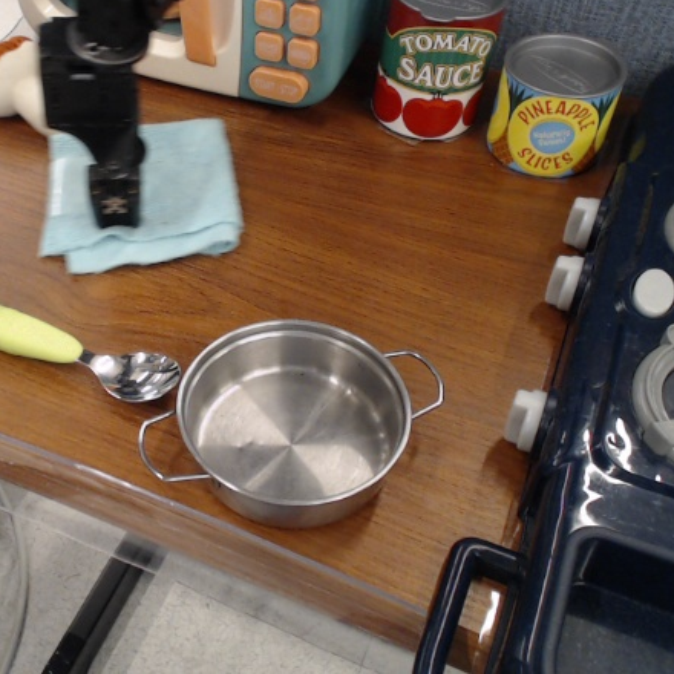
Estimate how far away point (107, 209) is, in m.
0.480
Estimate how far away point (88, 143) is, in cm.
47.1
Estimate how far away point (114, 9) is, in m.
0.430
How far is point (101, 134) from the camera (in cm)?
47.6
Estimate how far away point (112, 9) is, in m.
0.430
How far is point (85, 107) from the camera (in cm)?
47.2
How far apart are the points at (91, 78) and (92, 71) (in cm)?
0.5
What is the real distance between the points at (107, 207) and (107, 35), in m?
0.086
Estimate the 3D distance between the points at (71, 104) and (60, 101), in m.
0.006
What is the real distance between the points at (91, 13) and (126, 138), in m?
0.066
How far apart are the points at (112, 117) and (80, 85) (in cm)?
2.6
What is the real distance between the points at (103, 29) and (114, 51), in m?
0.011
